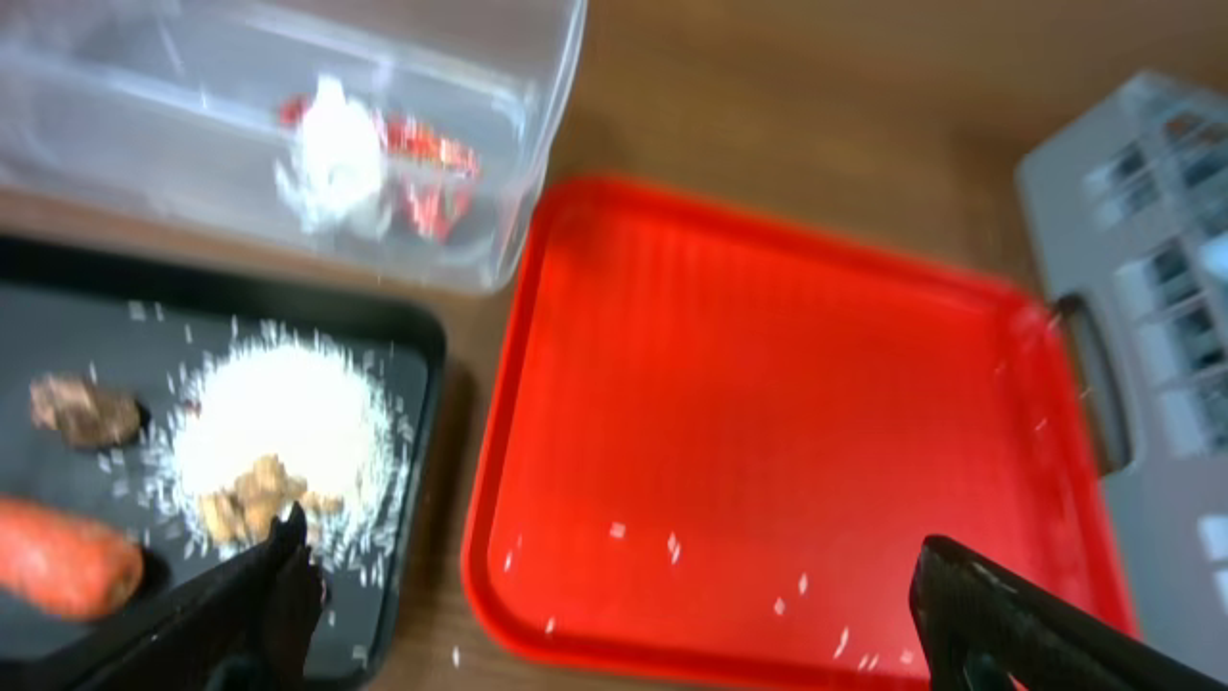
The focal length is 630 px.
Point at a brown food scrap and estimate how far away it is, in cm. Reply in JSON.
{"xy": [91, 413], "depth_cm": 27.3}
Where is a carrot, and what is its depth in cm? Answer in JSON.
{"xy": [70, 563], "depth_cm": 24.6}
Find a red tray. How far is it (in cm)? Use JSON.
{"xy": [787, 402], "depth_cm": 40.0}
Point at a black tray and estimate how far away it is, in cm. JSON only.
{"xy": [70, 288], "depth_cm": 32.0}
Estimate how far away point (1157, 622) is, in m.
0.386
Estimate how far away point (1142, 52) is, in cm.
59.7
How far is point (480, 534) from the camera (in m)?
0.311
